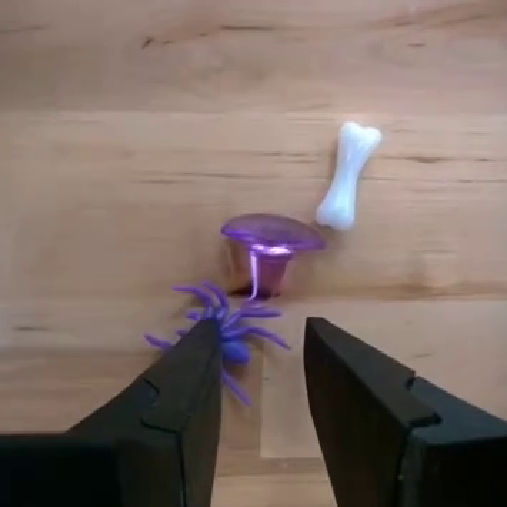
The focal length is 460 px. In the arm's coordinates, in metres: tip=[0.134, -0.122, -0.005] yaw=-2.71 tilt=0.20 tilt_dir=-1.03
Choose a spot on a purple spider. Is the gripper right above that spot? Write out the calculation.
Purple spider: pixel (234, 349)
Where the gripper would land: (268, 326)
Offset right in the picture ≈ -0.008 m
Offset up in the picture ≈ -0.005 m
Picture right, in the arm's axes = (cos(yaw), sin(yaw)) = (cos(-2.71), sin(-2.71)) = (-0.908, -0.418)
Picture up, in the arm's axes = (-sin(yaw), cos(yaw)) = (0.418, -0.908)
Move = offset right × picture right + offset up × picture up = -0.008 × (-0.908, -0.418) + (-0.005) × (0.418, -0.908) = (0.005, 0.008) m
New position = tip + move = (0.134, -0.122) + (0.005, 0.008) = (0.139, -0.114) m
Length of the move = √(0.005² + 0.008²) = 0.009 m
Lined up (within 0.02 m)? 0.009 < 0.02, so yes
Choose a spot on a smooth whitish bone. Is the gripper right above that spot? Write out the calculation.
Smooth whitish bone: pixel (362, 137)
Where the gripper would land: (268, 326)
Offset right in the picture ≈ 0.020 m
Offset up in the picture ≈ 0.047 m
Picture right, in the arm's axes = (cos(yaw), sin(yaw)) = (cos(-2.71), sin(-2.71)) = (-0.908, -0.418)
Picture up, in the arm's axes = (-sin(yaw), cos(yaw)) = (0.418, -0.908)
Move = offset right × picture right + offset up × picture up = 0.020 × (-0.908, -0.418) + 0.047 × (0.418, -0.908) = (0.001, -0.051) m
New position = tip + move = (0.134, -0.122) + (0.001, -0.051) = (0.135, -0.173) m
Length of the move = √(0.001² + (-0.051)²) = 0.051 m
Lined up (within 0.02 m)? 0.051 ≥ 0.02, so no
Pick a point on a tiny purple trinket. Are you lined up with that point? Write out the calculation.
Tiny purple trinket: pixel (272, 236)
Where the gripper would land: (268, 326)
Offset right in the picture ≈ 0.000 m
Offset up in the picture ≈ 0.023 m
Picture right, in the arm's axes = (cos(yaw), sin(yaw)) = (cos(-2.71), sin(-2.71)) = (-0.908, -0.418)
Picture up, in the arm's axes = (-sin(yaw), cos(yaw)) = (0.418, -0.908)
Move = offset right × picture right + offset up × picture up = 0.000 × (-0.908, -0.418) + 0.023 × (0.418, -0.908) = (0.010, -0.021) m
New position = tip + move = (0.134, -0.122) + (0.010, -0.021) = (0.144, -0.143) m
Length of the move = √(0.010² + (-0.021)²) = 0.023 m
Lined up (within 0.02 m)? 0.023 ≥ 0.02, so no
